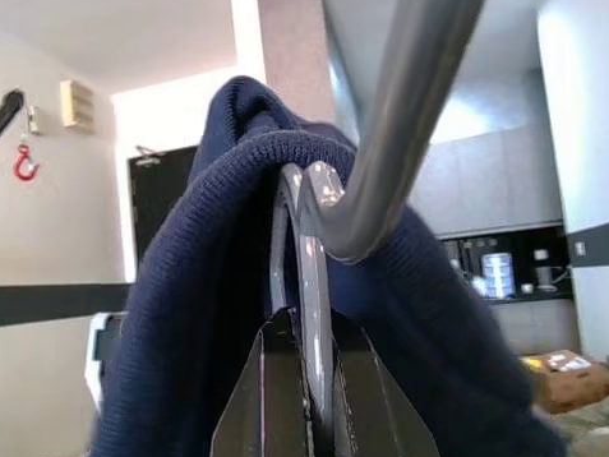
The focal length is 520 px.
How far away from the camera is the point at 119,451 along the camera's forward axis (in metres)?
0.097

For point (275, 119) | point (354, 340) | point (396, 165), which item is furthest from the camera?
point (275, 119)

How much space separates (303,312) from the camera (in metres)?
0.078

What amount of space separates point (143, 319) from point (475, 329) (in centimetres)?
6.1

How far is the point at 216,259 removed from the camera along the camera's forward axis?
9.7 cm

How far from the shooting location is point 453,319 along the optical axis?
93 millimetres

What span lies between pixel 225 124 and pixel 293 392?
8.2 centimetres

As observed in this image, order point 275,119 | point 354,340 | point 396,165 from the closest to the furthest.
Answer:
point 396,165
point 354,340
point 275,119

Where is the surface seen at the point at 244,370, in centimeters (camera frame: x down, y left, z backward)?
(2.1, 0.9, -7.4)

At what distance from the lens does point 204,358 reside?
0.337ft

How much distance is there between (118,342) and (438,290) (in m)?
0.062

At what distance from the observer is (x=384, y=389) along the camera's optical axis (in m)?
0.071

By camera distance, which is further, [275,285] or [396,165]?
[275,285]

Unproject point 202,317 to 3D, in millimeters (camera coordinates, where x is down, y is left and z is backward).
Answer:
(17, 20, -99)

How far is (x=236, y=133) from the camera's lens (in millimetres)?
131

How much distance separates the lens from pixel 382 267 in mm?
91

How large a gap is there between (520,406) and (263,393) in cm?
5.7

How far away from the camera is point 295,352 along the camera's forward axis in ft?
0.249

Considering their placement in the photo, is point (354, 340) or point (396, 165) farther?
point (354, 340)

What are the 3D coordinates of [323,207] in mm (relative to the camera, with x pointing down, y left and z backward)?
(-3, -2, -67)

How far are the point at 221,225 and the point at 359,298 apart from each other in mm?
29

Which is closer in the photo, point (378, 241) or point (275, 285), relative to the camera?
point (378, 241)
